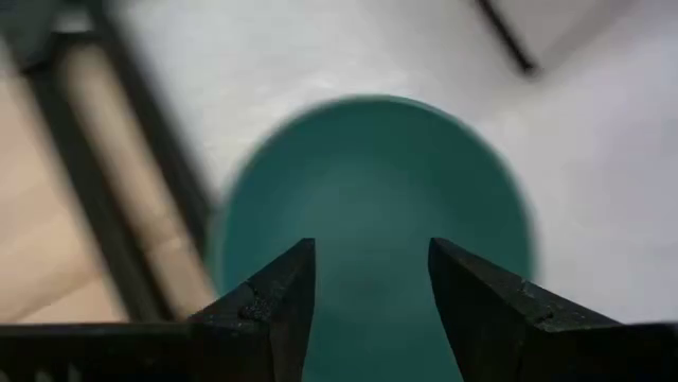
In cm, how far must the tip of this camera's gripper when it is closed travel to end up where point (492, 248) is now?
11.0

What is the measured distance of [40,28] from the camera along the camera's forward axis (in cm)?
24.0

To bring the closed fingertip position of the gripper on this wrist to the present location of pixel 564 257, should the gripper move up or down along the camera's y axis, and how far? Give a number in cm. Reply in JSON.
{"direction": "down", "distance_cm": 2.7}

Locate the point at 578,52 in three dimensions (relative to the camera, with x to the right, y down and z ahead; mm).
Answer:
(189, -113, 271)

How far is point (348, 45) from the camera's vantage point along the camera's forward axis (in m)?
0.27

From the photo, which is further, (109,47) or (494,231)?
(109,47)

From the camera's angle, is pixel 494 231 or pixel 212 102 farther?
pixel 212 102

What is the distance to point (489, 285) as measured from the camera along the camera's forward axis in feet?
0.24

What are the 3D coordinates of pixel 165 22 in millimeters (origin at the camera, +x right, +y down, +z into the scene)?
(-142, -138, 274)

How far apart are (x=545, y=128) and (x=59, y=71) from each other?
363mm

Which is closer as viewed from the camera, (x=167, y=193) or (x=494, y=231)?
(x=494, y=231)

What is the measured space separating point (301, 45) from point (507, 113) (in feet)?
0.56

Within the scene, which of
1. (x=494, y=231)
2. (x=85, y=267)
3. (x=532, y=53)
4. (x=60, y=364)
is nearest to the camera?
(x=60, y=364)

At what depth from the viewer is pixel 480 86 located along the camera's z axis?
26.8 centimetres

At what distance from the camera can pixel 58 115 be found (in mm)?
243

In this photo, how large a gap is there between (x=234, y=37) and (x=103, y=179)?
146mm

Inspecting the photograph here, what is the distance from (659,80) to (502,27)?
5.07 inches

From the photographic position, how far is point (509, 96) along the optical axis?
10.50 inches

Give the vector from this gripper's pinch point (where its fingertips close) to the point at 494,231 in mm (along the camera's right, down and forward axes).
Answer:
(75, 2, 81)

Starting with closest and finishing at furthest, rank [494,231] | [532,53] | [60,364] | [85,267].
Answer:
1. [60,364]
2. [494,231]
3. [85,267]
4. [532,53]

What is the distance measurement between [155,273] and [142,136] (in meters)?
0.10

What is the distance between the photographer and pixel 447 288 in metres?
0.09

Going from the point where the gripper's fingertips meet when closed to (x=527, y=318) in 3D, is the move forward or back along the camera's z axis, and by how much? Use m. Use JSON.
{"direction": "back", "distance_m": 0.050}

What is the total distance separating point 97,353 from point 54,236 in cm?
26.9

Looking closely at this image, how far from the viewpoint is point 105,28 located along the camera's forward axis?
0.828 feet

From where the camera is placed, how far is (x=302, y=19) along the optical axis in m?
0.28

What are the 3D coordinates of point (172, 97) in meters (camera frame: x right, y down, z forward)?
(-0.133, -0.076, 0.266)
